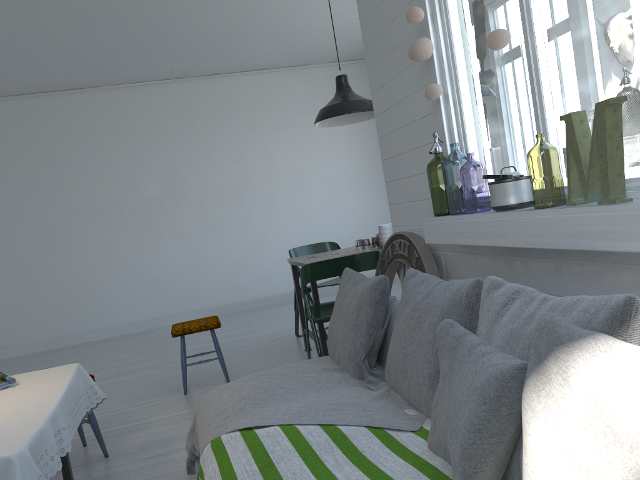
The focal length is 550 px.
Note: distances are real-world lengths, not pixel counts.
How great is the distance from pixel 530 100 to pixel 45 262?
7.61 metres

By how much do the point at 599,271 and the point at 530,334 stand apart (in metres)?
0.60

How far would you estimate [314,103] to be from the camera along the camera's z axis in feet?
29.3

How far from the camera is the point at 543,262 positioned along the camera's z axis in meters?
2.22

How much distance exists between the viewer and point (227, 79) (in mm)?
8599

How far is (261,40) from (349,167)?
103 inches

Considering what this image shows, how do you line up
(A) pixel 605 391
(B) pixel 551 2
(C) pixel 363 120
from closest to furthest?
(A) pixel 605 391 → (B) pixel 551 2 → (C) pixel 363 120

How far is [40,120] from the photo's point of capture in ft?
26.2

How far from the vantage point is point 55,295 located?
8.10 metres

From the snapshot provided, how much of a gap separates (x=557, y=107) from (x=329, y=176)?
7028 millimetres

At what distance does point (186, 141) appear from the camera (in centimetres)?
848

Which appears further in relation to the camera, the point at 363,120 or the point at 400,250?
the point at 363,120

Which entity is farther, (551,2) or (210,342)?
(210,342)

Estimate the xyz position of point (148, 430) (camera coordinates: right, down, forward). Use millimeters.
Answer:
(-1231, 1293, 3976)

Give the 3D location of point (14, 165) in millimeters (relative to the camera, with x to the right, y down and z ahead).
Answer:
(-4365, -1203, 7923)

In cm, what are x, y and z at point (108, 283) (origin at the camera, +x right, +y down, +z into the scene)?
(-316, 50, 827)

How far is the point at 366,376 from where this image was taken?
249cm

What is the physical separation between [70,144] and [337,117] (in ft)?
15.4

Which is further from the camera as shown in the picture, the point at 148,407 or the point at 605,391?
the point at 148,407

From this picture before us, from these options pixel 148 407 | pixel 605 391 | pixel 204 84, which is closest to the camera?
pixel 605 391

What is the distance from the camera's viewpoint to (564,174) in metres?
2.11

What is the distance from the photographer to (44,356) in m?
7.60

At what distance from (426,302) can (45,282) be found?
7.35 m
